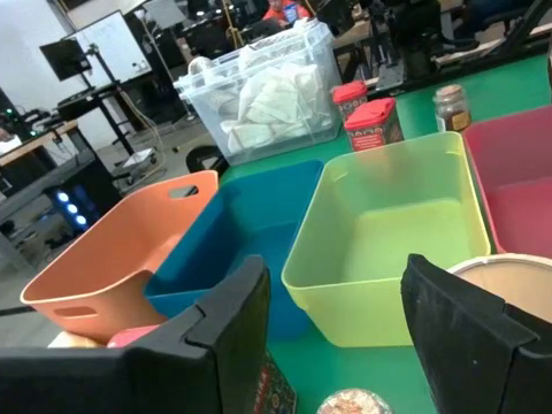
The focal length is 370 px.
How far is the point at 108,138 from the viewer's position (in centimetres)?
584.3

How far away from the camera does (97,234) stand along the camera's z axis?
1.541ft

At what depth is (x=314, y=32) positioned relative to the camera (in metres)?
0.631

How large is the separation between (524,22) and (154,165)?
491.8 cm

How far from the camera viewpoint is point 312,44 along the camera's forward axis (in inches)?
24.96

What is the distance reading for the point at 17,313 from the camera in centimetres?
300.8

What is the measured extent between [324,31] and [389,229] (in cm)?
43.5

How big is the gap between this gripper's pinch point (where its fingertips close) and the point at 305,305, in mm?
160

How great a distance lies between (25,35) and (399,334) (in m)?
5.908

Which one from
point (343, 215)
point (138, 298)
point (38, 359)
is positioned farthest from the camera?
point (343, 215)

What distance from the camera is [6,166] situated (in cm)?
396.7

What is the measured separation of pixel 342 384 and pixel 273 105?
1.757 feet

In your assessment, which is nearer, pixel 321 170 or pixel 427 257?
pixel 427 257

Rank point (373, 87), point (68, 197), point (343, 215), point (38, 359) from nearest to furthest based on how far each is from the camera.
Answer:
1. point (38, 359)
2. point (343, 215)
3. point (373, 87)
4. point (68, 197)

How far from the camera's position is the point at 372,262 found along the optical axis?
36.9 cm

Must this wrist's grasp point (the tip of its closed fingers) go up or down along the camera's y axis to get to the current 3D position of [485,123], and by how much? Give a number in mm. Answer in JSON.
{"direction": "up", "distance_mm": 100}

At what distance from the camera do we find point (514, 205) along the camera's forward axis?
1.129 feet

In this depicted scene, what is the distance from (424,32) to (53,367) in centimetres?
76.2

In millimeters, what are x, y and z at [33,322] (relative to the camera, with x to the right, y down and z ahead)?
(-1734, 831, 2766)

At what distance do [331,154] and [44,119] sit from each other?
200.91 inches

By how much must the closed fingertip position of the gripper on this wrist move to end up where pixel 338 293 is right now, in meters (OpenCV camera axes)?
(0.025, 0.038, 0.139)

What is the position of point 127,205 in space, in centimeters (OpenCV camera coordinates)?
(-20.3, -0.2, 52.4)

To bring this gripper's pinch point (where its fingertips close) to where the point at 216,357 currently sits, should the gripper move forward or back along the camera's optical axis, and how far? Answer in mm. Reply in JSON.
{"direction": "back", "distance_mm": 49}

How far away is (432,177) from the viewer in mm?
393

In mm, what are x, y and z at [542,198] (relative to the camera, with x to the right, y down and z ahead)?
(252, -8, 335)

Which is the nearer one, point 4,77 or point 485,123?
point 485,123

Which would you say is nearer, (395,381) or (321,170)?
(395,381)
